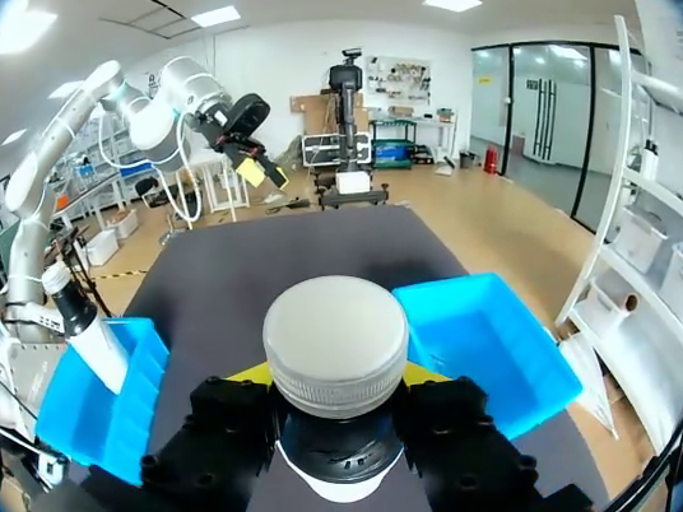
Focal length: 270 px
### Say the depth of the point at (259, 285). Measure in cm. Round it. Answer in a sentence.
The z-distance from the camera to the point at (259, 285) is 47 cm.

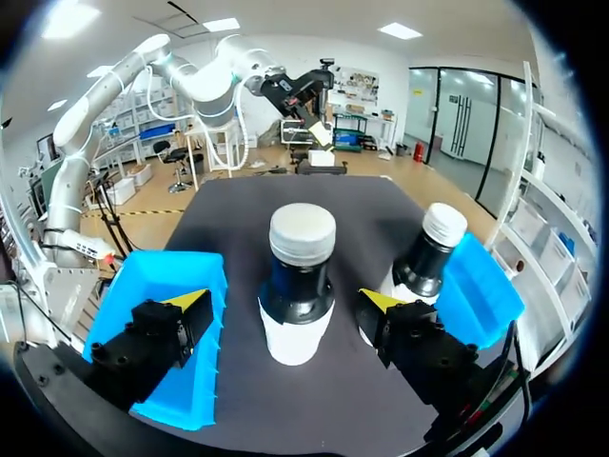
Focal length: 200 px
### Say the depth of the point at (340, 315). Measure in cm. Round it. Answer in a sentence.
The z-distance from the camera to the point at (340, 315) is 27 cm.

